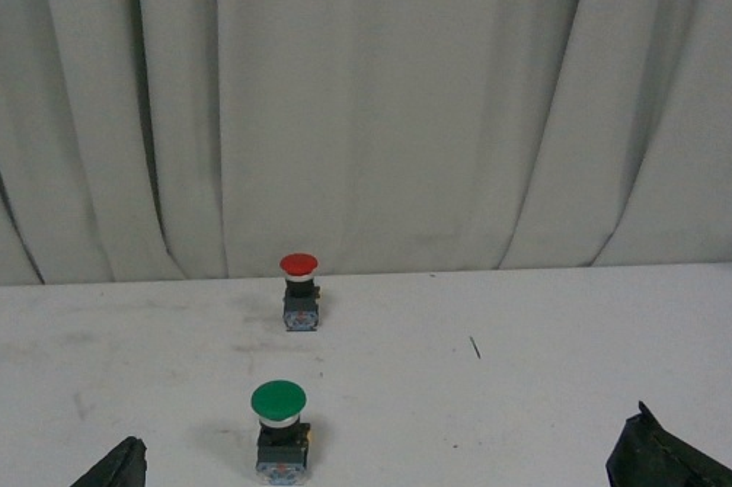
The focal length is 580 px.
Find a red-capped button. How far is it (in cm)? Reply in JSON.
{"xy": [297, 265], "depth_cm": 57.6}
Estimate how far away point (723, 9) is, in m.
0.55
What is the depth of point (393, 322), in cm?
62.0
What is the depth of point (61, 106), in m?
0.58
